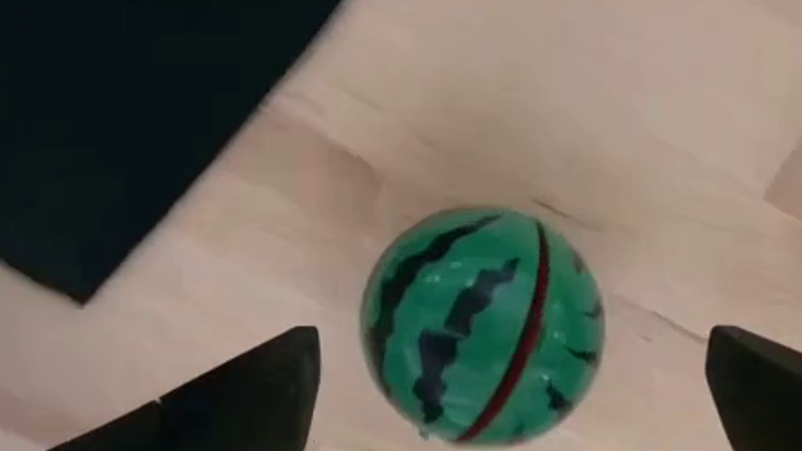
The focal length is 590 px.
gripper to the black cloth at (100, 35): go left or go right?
Should be left.
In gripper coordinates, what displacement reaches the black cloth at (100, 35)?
It's 11.6 cm to the left, 5.4 cm up and 8.1 cm forward in the gripper's frame.
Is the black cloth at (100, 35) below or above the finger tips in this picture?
In the picture, the black cloth at (100, 35) is above the finger tips.
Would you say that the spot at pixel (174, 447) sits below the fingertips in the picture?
Yes.
